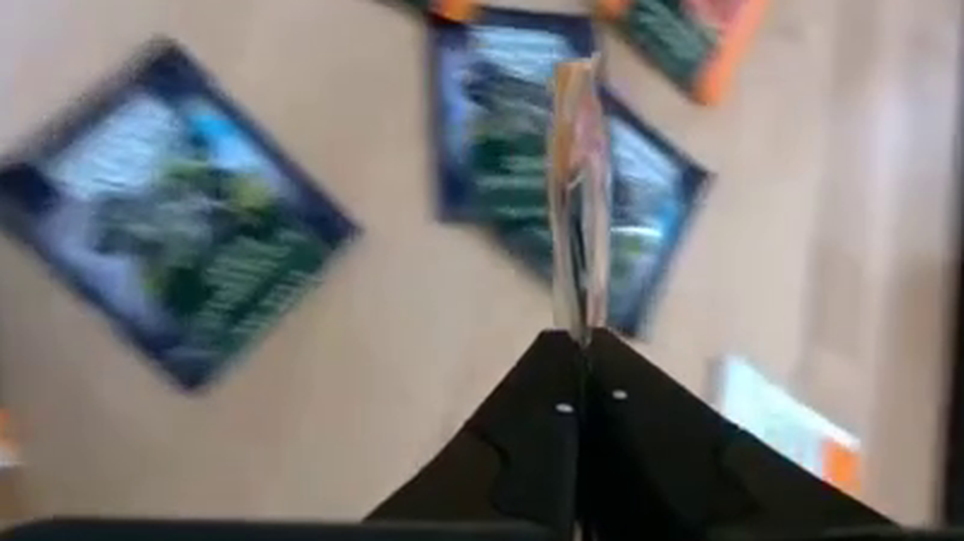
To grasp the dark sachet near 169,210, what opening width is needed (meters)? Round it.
Looks like 0.08 m.

